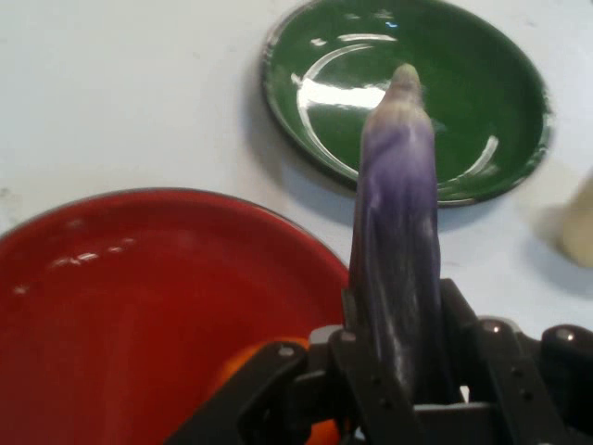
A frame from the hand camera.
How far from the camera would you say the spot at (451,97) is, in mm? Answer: about 468 millimeters
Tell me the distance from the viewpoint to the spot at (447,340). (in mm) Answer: about 158 millimeters
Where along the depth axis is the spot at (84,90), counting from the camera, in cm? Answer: about 41.1 centimeters
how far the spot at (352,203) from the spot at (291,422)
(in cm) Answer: about 27.2 centimeters
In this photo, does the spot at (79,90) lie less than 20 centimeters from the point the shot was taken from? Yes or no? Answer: no
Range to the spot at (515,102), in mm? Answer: about 462 millimeters
